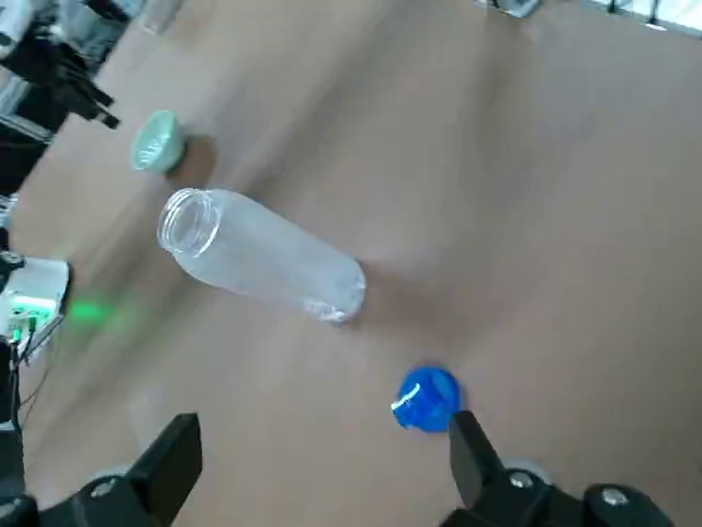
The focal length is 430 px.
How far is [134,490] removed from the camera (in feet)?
0.322

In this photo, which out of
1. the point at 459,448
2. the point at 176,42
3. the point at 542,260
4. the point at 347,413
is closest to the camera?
the point at 459,448

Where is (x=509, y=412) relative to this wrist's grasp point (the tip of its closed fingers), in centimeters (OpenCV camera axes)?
(15.4, 8.2, 23.7)

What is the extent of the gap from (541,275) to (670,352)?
120mm

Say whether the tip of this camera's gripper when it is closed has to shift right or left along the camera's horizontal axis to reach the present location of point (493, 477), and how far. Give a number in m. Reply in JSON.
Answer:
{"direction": "right", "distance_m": 0.043}

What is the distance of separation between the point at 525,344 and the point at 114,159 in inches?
41.17

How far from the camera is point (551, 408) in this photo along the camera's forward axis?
1.229 feet

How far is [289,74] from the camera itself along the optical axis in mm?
747

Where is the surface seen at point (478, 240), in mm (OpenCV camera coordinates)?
(137, -27, 460)

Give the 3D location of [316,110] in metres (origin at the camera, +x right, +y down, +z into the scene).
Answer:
(-0.057, -0.247, 0.675)

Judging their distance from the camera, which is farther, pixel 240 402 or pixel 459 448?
pixel 240 402

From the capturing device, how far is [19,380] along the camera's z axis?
958 millimetres

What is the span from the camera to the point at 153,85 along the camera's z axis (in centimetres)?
105.1

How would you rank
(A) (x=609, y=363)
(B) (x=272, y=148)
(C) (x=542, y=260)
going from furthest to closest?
1. (B) (x=272, y=148)
2. (C) (x=542, y=260)
3. (A) (x=609, y=363)

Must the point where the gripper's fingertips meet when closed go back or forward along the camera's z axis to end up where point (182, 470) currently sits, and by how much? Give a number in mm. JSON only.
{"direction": "back", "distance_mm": 32}

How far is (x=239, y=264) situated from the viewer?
0.371m

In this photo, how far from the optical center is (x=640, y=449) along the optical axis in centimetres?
33.3

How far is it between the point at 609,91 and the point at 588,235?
15.8cm

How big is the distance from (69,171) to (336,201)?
989 millimetres

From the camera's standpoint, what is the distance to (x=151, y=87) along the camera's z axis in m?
1.051

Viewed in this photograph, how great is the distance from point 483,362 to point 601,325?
0.111m

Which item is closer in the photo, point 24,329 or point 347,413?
point 347,413

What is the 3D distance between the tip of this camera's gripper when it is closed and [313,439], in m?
0.376

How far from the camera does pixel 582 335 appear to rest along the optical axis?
378 millimetres

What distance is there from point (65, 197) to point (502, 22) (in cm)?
115.2

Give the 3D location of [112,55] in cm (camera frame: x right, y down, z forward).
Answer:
(-73.5, -64.3, 128.8)

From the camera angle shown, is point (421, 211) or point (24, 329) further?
point (24, 329)
